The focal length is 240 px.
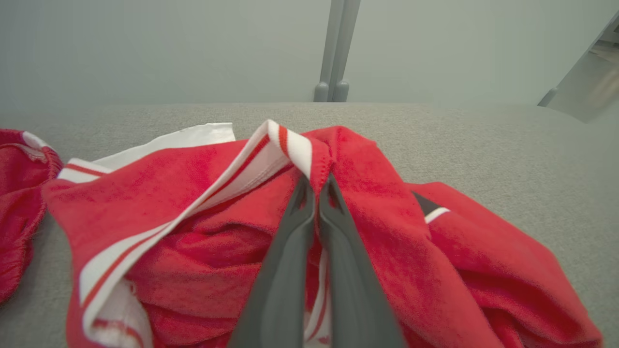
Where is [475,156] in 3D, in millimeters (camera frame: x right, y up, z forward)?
(179, 11, 253)

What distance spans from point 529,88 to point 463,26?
18.07 inches

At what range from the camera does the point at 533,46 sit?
681 millimetres

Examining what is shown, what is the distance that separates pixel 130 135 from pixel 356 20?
0.502 m

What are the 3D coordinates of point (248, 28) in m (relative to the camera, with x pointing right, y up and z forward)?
(-0.128, 0.288, 0.488)

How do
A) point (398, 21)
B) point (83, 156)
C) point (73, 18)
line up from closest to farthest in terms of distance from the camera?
point (83, 156), point (73, 18), point (398, 21)

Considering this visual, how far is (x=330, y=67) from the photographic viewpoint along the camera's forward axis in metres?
0.582

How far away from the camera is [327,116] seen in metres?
0.266

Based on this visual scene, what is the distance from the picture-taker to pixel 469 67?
0.683 meters

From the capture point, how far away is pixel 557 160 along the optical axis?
10.76 inches

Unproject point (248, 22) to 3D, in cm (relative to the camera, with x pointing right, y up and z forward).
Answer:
(-12.7, 29.7, 48.1)

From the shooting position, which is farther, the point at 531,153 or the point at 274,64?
the point at 274,64

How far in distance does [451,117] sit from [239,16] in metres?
0.437

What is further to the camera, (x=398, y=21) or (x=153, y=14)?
(x=398, y=21)

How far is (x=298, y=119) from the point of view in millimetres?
256

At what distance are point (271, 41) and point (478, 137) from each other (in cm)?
44.2

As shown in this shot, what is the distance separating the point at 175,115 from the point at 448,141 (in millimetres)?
297

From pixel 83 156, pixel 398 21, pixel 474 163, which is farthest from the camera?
pixel 398 21

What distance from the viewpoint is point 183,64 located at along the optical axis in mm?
499

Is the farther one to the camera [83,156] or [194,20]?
[194,20]

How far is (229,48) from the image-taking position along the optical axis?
50.3cm

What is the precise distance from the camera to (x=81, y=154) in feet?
0.632

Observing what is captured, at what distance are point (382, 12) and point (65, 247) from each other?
63.2 cm
